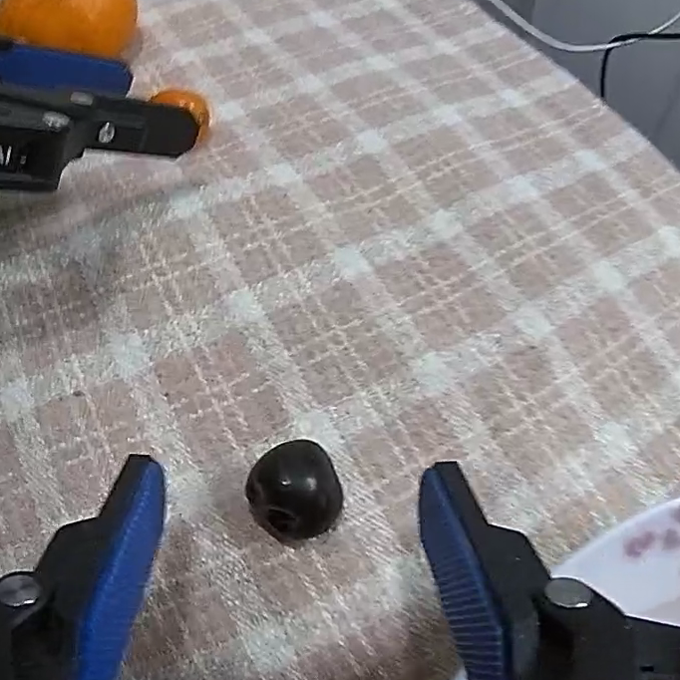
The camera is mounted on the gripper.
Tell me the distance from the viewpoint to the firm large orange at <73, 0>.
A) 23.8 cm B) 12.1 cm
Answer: A
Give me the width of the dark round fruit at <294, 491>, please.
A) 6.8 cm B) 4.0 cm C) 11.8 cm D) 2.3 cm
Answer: D
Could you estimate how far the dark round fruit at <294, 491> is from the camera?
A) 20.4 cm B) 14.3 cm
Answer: B
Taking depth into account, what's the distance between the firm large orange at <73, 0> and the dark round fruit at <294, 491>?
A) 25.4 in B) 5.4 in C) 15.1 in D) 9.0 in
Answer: D
